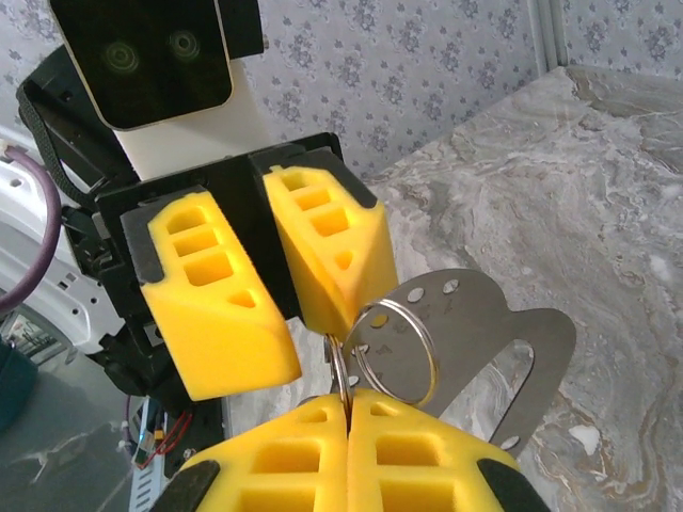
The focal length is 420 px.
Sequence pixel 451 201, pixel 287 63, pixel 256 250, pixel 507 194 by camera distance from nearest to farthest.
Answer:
pixel 256 250 → pixel 507 194 → pixel 451 201 → pixel 287 63

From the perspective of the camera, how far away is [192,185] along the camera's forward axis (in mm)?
141

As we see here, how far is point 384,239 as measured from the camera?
0.367 feet

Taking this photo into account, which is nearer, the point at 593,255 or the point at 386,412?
the point at 386,412

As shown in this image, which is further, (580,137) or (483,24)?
(483,24)

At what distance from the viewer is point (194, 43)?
127 millimetres

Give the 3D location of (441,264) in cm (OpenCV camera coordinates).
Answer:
(11.9, 0.9, 50.4)

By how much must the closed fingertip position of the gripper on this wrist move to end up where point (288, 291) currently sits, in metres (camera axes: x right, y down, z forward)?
(-0.023, -0.021, 0.074)

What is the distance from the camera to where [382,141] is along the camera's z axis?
76.9 centimetres

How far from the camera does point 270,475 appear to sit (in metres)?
0.060

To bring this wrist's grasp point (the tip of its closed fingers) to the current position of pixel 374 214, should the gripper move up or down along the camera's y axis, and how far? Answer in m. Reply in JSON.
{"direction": "up", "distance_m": 0.047}

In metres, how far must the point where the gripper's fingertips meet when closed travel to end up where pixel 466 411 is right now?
0.304

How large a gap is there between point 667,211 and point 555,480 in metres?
0.297

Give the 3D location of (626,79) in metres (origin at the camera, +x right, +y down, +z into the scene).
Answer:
(0.424, -0.264, 0.616)

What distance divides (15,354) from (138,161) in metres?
0.759

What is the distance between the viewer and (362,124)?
740 mm

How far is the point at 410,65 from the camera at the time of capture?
71.5 centimetres

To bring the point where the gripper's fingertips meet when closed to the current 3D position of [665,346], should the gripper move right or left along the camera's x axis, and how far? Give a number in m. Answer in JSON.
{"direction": "right", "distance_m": 0.255}

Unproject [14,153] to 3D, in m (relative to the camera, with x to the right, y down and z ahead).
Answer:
(-0.222, -0.070, 0.279)

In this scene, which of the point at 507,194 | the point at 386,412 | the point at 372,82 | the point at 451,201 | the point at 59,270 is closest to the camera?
the point at 386,412

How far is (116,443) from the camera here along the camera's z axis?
1.714 feet

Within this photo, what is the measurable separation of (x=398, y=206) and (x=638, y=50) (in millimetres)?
429

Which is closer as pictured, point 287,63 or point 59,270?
point 59,270

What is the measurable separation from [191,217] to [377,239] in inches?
2.15

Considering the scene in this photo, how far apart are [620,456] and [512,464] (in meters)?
0.304

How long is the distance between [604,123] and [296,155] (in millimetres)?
581

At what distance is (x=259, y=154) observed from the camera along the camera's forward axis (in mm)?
145
